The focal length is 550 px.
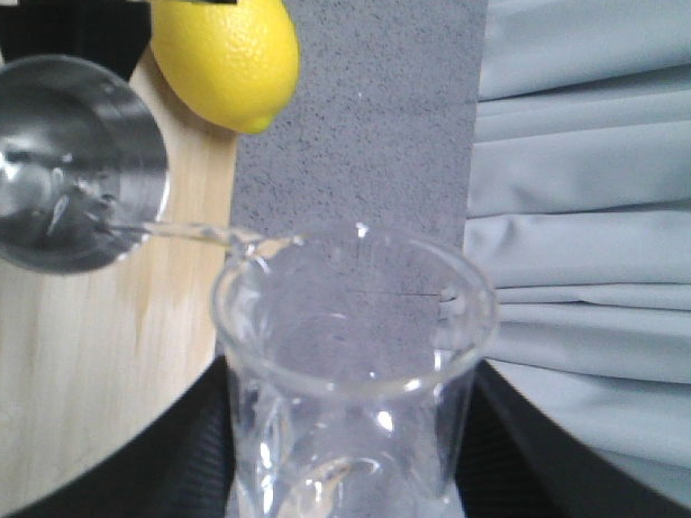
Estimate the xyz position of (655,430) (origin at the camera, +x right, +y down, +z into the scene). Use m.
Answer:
(0.253, 0.140, 0.452)

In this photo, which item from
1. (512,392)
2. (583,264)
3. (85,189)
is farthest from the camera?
(583,264)

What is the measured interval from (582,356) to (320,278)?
1.489 ft

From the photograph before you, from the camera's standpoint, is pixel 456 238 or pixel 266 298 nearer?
pixel 266 298

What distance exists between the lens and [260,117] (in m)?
0.263

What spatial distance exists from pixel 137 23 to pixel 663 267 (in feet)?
1.454

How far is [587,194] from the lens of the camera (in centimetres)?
51.1

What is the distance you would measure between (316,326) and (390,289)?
0.022 m

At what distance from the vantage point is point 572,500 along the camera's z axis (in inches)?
2.60

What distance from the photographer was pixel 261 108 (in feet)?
0.845

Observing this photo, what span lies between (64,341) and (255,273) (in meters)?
0.189

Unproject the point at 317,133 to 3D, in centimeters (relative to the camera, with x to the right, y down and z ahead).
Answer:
(-2.0, -9.0, 39.2)

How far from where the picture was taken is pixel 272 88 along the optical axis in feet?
0.827

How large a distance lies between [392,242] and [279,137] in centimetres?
27.2

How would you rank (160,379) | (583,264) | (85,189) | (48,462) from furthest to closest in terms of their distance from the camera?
1. (583,264)
2. (160,379)
3. (48,462)
4. (85,189)

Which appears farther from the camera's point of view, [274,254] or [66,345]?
[66,345]

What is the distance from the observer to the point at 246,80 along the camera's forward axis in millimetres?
243

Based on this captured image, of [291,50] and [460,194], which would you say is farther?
[460,194]

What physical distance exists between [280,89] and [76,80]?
0.145 metres

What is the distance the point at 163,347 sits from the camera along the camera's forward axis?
29.1 centimetres

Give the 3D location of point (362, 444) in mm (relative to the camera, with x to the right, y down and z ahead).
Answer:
(3, 36, 108)

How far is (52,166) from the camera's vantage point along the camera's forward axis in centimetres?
12.8

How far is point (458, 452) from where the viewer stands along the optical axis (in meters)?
0.109
